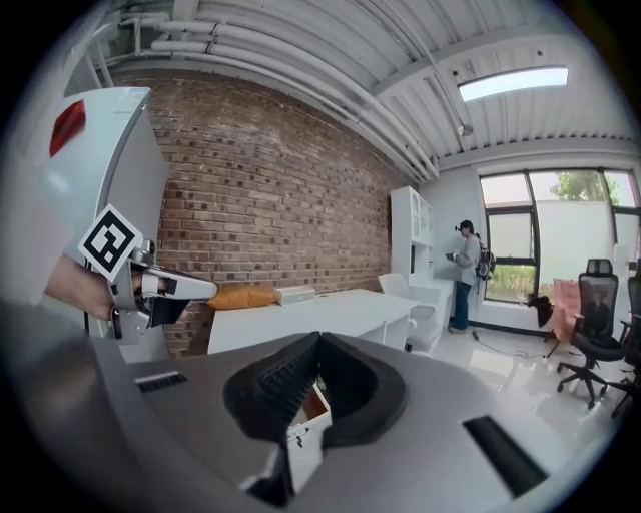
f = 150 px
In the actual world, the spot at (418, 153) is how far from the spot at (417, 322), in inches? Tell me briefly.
Taking depth into account, the spot at (418, 153) and the spot at (417, 322) are 84.7 in apart.
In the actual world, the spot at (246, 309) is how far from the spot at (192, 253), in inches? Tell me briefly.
Taking depth into account, the spot at (246, 309) and the spot at (192, 253) are 17.7 in apart.
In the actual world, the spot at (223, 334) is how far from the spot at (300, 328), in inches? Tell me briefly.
Taking depth into account, the spot at (223, 334) and the spot at (300, 328) are 12.7 in apart.
